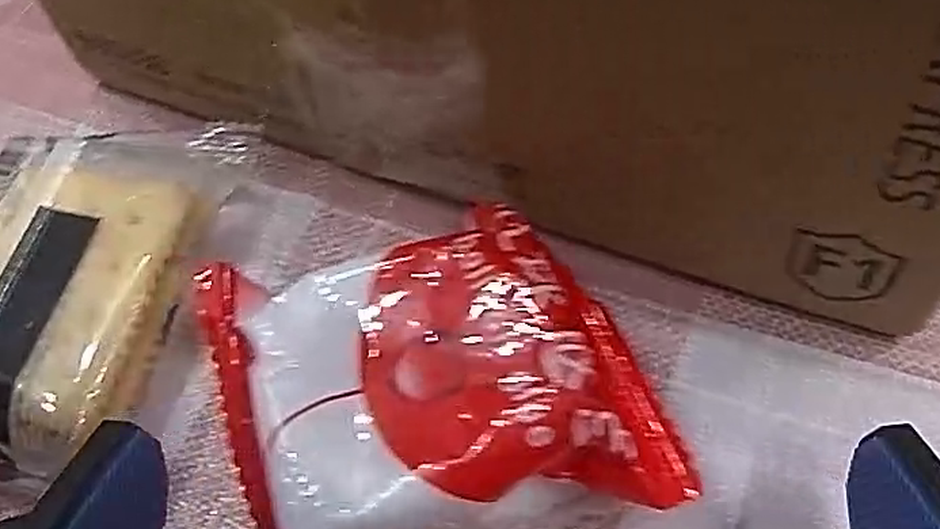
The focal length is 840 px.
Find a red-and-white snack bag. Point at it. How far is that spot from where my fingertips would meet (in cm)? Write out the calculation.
Where the fingertips would meet: pixel (509, 434), depth ≈ 12.9 cm
Red-and-white snack bag: pixel (417, 400), depth ≈ 11.7 cm
Ahead = object depth - fingertip depth = 11.7 - 12.9 = -1.2 cm
Right of the fingertips ≈ -1.3 cm
Down from the fingertips ≈ -0.8 cm
Distance = sqrt(ahead^2 + right^2 + down^2) = sqrt((-1.2)^2 + (-1.3)^2 + (-0.8)^2) = 1.9 cm
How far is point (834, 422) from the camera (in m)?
0.135
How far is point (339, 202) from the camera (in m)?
0.174
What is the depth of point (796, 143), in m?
0.108
